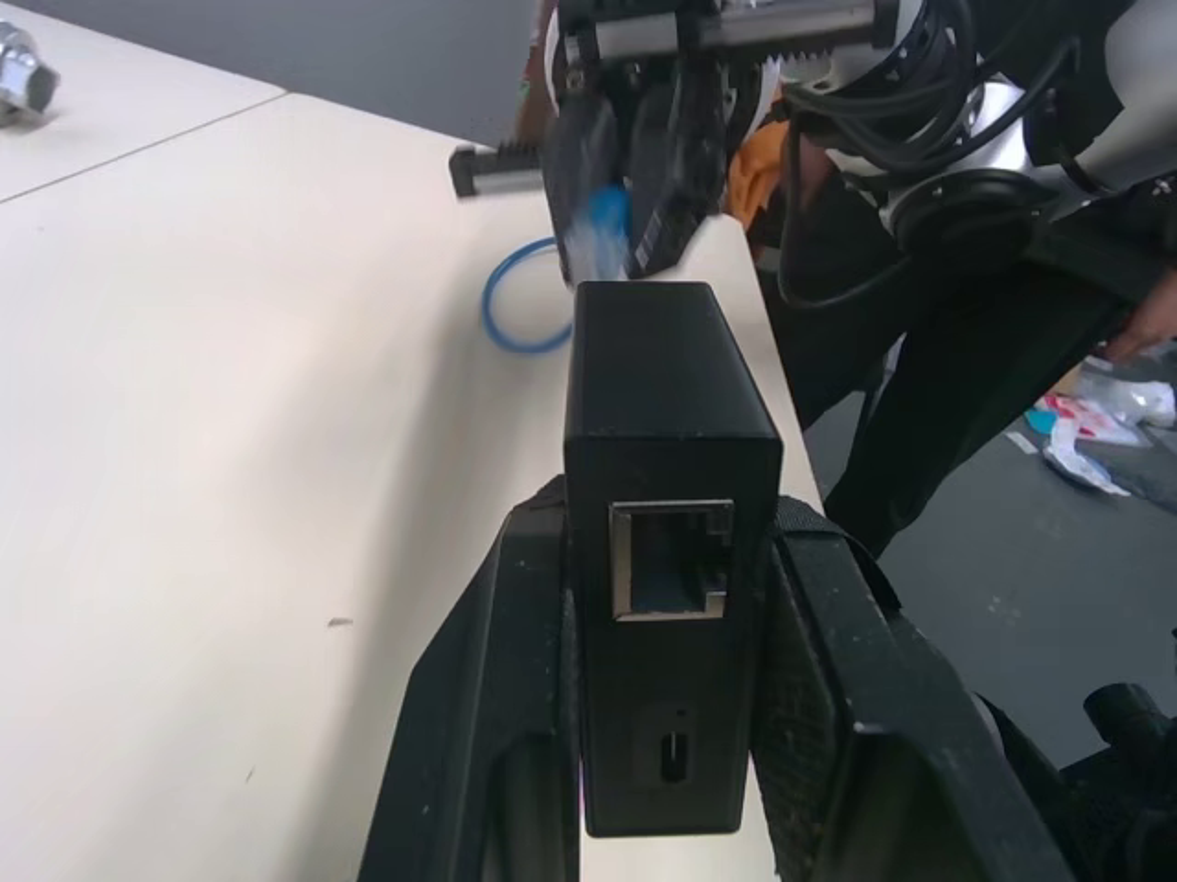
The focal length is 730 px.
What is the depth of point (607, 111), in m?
0.163
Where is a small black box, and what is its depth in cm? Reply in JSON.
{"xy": [672, 445], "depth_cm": 6.8}
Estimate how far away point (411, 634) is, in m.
0.202
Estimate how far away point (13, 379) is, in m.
0.240
